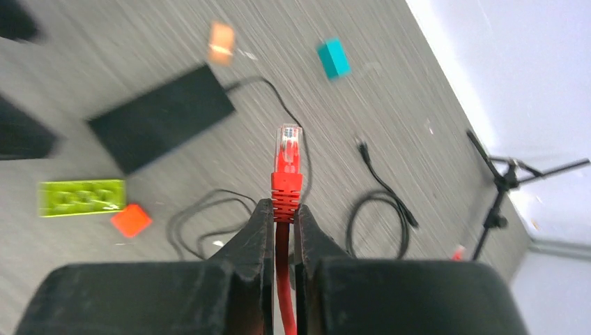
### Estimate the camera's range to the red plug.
5.0 inches

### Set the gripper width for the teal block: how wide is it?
1.3 inches

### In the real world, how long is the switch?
5.3 inches

